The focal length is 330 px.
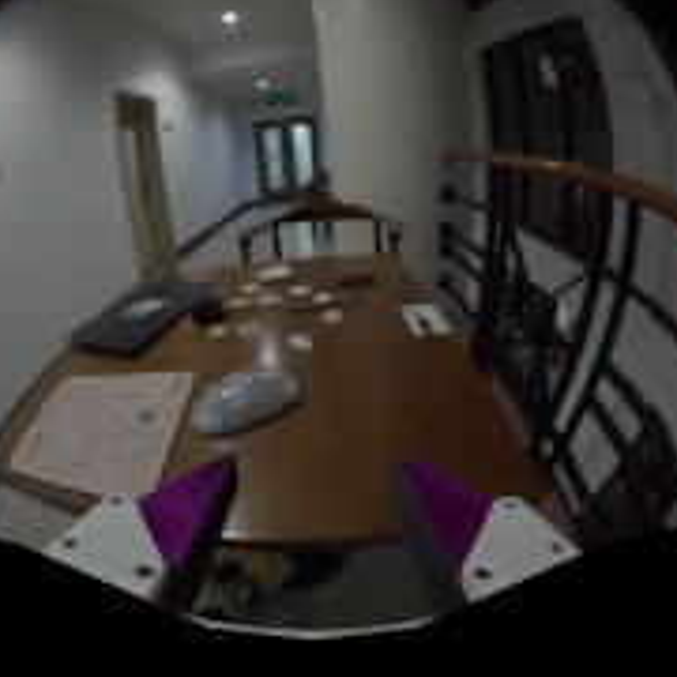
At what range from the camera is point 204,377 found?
1.334 feet

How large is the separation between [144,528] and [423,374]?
36.4cm

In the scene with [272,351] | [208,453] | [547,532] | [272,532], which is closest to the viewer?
[547,532]

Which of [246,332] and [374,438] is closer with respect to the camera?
[374,438]

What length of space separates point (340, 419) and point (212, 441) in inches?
5.38

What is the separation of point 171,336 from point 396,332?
0.37 metres

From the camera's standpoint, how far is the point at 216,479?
116 mm

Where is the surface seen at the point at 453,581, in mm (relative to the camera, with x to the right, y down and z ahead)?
(32, 63, 64)

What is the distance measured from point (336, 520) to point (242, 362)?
264mm

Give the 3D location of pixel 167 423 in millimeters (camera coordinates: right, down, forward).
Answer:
(-194, 97, 331)

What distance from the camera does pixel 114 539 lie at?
6.4 centimetres

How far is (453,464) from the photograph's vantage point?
10.96 inches

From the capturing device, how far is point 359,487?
0.870ft

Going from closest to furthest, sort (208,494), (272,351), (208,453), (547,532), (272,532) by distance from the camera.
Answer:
1. (547,532)
2. (208,494)
3. (272,532)
4. (208,453)
5. (272,351)

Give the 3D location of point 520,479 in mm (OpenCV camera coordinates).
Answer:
(173, 130, 251)

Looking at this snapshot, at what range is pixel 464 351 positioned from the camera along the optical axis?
0.44 metres

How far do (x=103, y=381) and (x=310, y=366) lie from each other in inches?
12.38

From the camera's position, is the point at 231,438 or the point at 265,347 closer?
the point at 231,438

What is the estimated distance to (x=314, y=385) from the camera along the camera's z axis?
39.0 centimetres

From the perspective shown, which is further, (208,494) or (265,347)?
(265,347)

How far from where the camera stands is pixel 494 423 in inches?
12.52

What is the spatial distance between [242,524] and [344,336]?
0.31 meters

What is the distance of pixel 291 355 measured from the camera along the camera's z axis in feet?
1.46
